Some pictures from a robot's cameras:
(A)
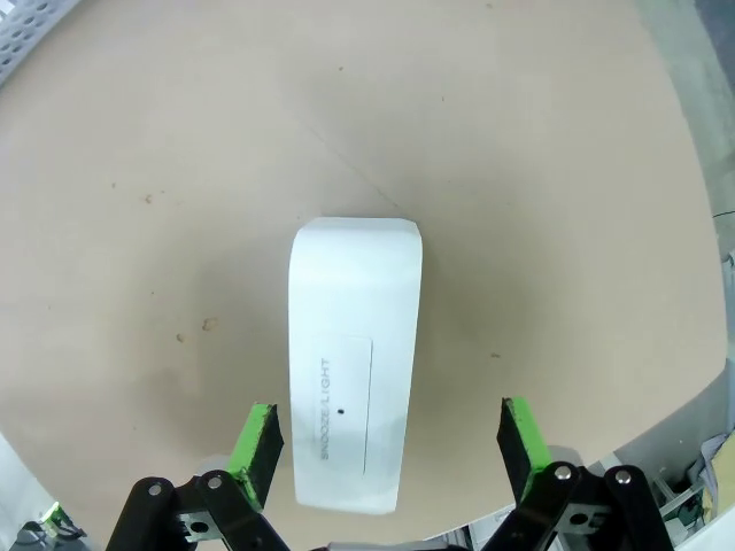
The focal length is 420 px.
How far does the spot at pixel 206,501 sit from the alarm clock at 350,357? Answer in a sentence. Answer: The actual distance between the alarm clock at 350,357 and the spot at pixel 206,501 is close to 7.4 cm.
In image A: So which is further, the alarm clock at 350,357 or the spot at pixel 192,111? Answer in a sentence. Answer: When the alarm clock at 350,357 and the spot at pixel 192,111 are compared by camera distance, the farther is the spot at pixel 192,111.
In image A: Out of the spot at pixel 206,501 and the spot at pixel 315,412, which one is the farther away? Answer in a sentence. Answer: When the spot at pixel 206,501 and the spot at pixel 315,412 are compared by camera distance, the farther is the spot at pixel 315,412.
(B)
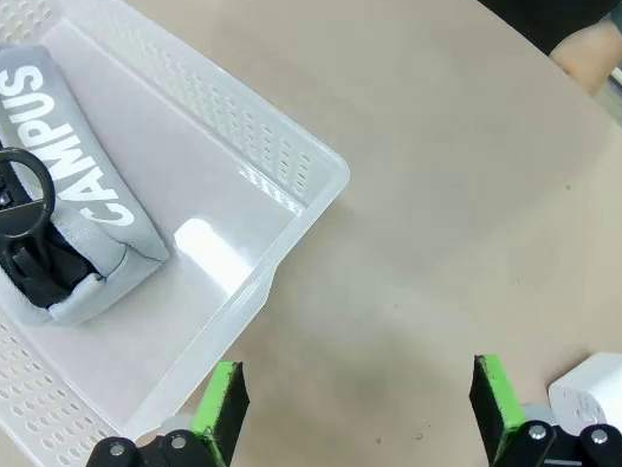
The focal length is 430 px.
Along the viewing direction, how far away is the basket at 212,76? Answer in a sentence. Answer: The distance between the lens and the basket at 212,76 is 20.2 cm.
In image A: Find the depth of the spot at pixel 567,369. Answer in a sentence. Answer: The spot at pixel 567,369 sits 23.3 cm from the camera.
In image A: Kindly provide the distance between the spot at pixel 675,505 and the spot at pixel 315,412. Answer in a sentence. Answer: The direct distance between the spot at pixel 675,505 and the spot at pixel 315,412 works out to 177.0 cm.
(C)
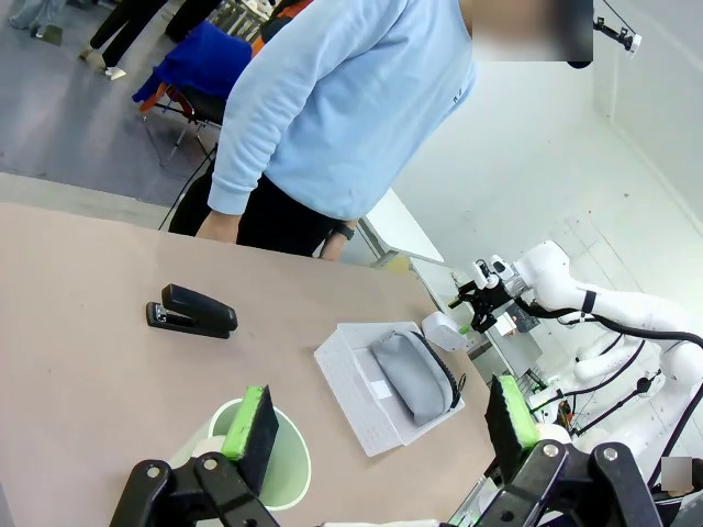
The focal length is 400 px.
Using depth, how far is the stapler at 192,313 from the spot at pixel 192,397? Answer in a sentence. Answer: Taking depth into account, the stapler at 192,313 and the spot at pixel 192,397 are 10.2 cm apart.
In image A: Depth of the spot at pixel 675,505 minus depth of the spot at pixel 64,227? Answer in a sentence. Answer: With the spot at pixel 64,227 set to zero depth, the spot at pixel 675,505 sits at 92.5 cm.
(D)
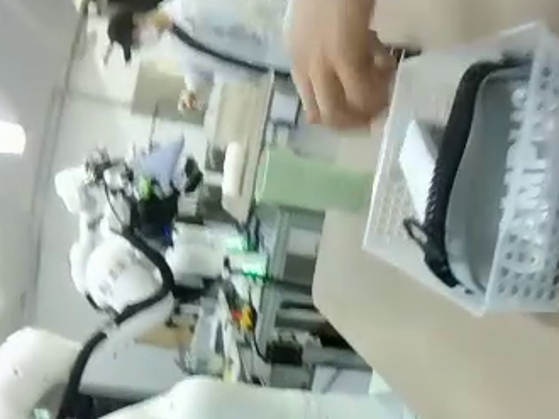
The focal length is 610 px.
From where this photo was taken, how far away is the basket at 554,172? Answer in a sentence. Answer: The camera sees the basket at 554,172 at a depth of 40.1 cm.
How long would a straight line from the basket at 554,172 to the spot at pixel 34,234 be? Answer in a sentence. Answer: The real-world distance between the basket at 554,172 and the spot at pixel 34,234 is approximately 504.2 cm.
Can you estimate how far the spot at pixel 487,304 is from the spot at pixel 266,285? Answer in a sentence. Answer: The 3D distance between the spot at pixel 266,285 and the spot at pixel 487,304 comes to 201.3 cm.
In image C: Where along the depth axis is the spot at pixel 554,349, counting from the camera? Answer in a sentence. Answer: Looking through the camera, the spot at pixel 554,349 is about 283.6 cm away.
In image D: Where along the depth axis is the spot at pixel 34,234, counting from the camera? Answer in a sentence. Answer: Judging by eye, the spot at pixel 34,234 is 490.3 cm from the camera.
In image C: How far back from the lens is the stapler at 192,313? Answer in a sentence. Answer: The camera sees the stapler at 192,313 at a depth of 45.5 cm.
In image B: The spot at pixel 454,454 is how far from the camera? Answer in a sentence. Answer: The camera is separated from the spot at pixel 454,454 by 24.2 cm.
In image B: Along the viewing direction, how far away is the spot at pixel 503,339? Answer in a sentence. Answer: From the lens, the spot at pixel 503,339 is about 25.8 cm away.
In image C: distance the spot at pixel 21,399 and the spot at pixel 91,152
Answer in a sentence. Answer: The spot at pixel 91,152 lies at a distance from the spot at pixel 21,399 of about 181.8 cm.
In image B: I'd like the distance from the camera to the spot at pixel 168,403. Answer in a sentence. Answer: The estimated depth of the spot at pixel 168,403 from the camera is 17.4 cm.
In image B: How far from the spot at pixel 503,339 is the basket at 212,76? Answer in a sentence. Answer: A straight line from the basket at 212,76 to the spot at pixel 503,339 would be 23.8 cm long.
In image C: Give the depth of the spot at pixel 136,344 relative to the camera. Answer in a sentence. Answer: The distance from the camera to the spot at pixel 136,344 is 40.8 cm.
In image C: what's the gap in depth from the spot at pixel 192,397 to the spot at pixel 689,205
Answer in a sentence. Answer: The front-to-back separation from the spot at pixel 192,397 back to the spot at pixel 689,205 is 193.5 cm.
